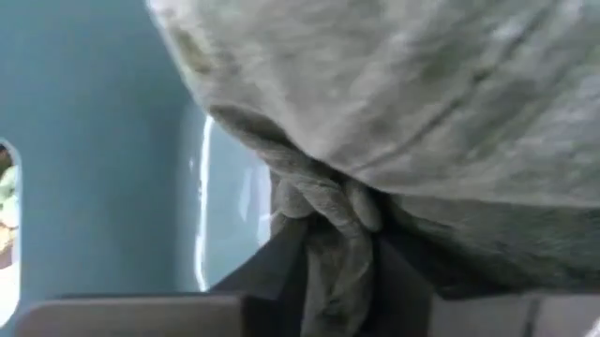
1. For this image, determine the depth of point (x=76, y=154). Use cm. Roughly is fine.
approximately 12 centimetres
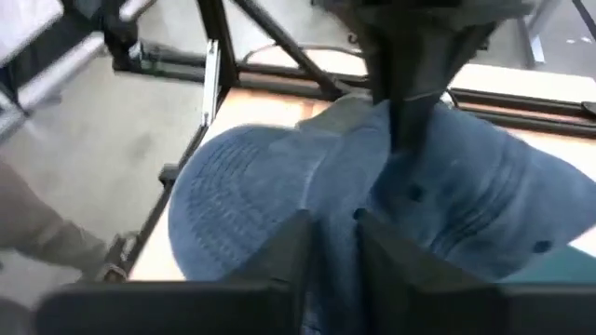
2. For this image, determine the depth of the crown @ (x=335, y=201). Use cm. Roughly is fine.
approximately 10 centimetres
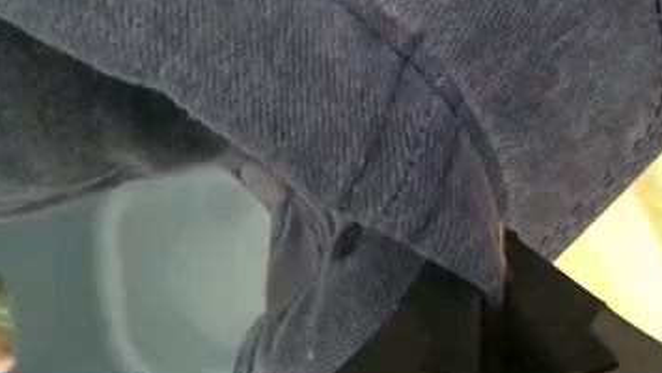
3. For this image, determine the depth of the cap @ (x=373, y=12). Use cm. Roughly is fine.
approximately 7 centimetres
